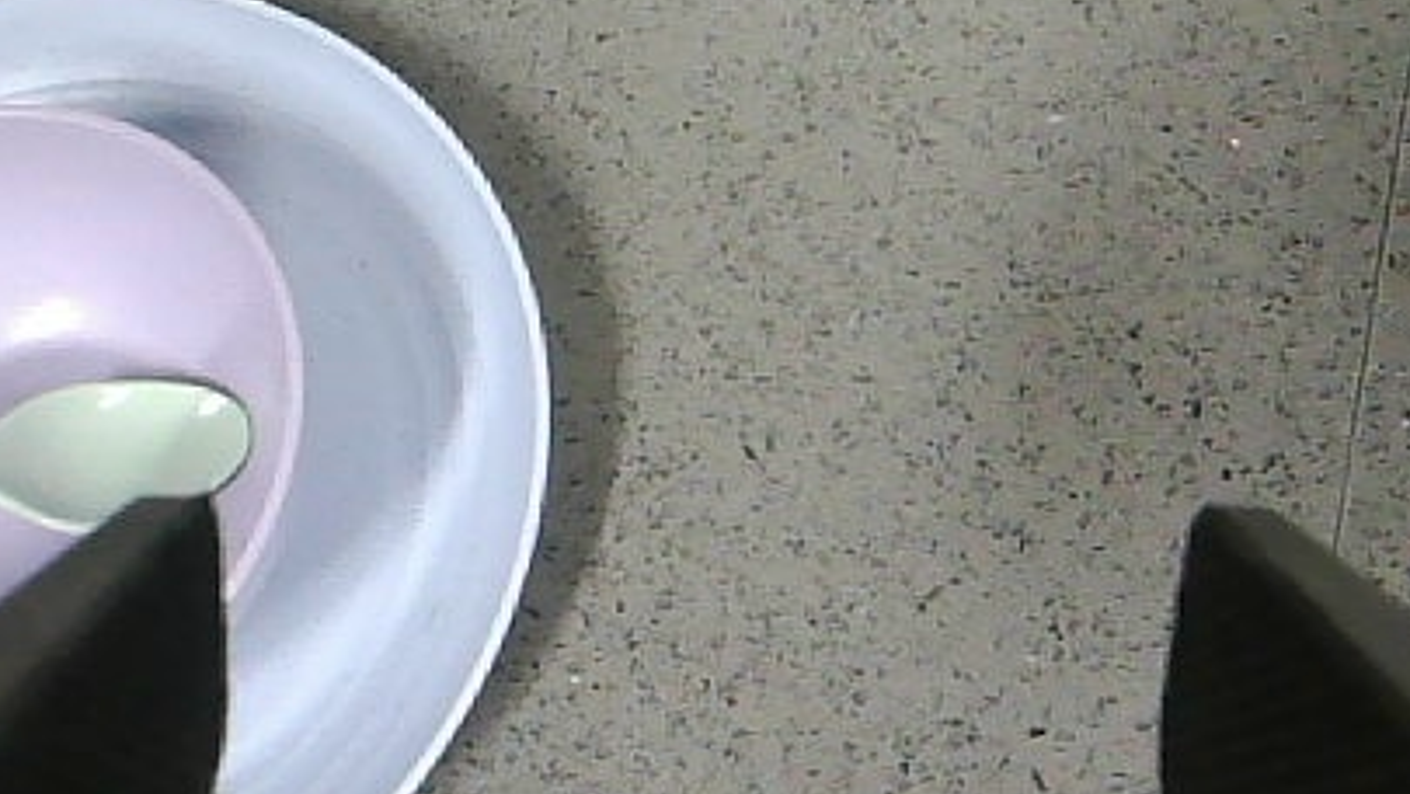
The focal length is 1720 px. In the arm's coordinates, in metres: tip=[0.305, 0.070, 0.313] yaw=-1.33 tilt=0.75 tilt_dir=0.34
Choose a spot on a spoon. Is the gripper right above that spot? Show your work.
Spoon: at (78, 450)
Where the gripper would land: (791, 791)
Error right in the picture: about -0.148 m
Error up in the picture: about 0.065 m
Picture right, in the arm's axes = (cos(yaw), sin(yaw)) = (cos(-1.33), sin(-1.33)) = (0.238, -0.971)
Picture up, in the arm's axes = (-sin(yaw), cos(yaw)) = (0.971, 0.238)
Move = error right * picture right + error up * picture up = -0.148 * (0.238, -0.971) + 0.065 * (0.971, 0.238) = (0.028, 0.159) m
Target = tip + move = (0.305, 0.070) + (0.028, 0.159) = (0.333, 0.229) m
Distance to move = sqrt(0.028^2 + 0.159^2) = 0.161 m
Lined up (within 0.02 m)? 0.161 >= 0.02, so no
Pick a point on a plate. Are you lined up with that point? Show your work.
Plate: at (374, 614)
Where the gripper would land: (791, 791)
Error right in the picture: about -0.086 m
Error up in the picture: about 0.034 m
Picture right, in the arm's axes = (cos(yaw), sin(yaw)) = (cos(-1.33), sin(-1.33)) = (0.238, -0.971)
Picture up, in the arm's axes = (-sin(yaw), cos(yaw)) = (0.971, 0.238)
Move = error right * picture right + error up * picture up = -0.086 * (0.238, -0.971) + 0.034 * (0.971, 0.238) = (0.013, 0.092) m
Target = tip + move = (0.305, 0.070) + (0.013, 0.092) = (0.318, 0.162) m
Distance to move = sqrt(0.013^2 + 0.092^2) = 0.093 m
Lined up (within 0.02 m)? 0.093 >= 0.02, so no
